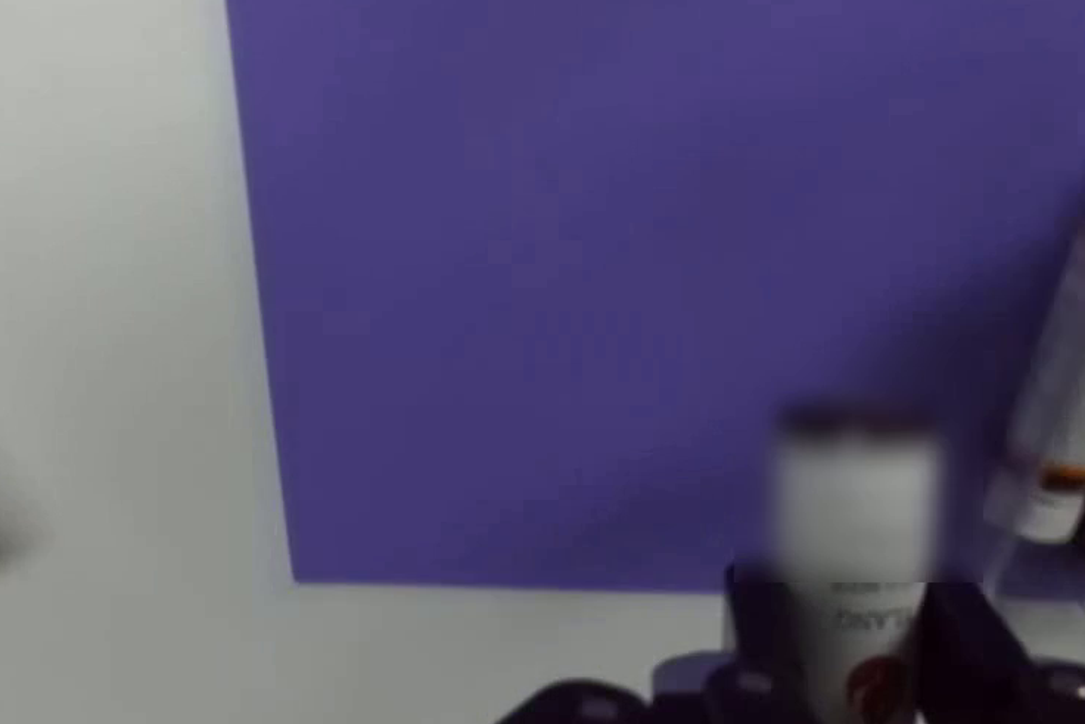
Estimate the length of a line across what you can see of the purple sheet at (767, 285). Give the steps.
Physical size ≈ 18.1 cm
Edges: (261, 285), (1051, 285)
Size in pixels = 1051 - 261 = 790 px
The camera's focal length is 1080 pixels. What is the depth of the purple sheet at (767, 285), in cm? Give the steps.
Distance from the camera = focal length * physical size / size in pixels = 1080 * 18.1 / 790 = 24.7 cm
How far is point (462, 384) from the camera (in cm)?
25.8
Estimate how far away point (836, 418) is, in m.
0.16
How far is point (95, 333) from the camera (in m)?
0.25
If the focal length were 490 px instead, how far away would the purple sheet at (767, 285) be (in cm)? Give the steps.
Distance from the camera = focal length * physical size / size in pixels = 490 * 18.1 / 790 = 11.2 cm
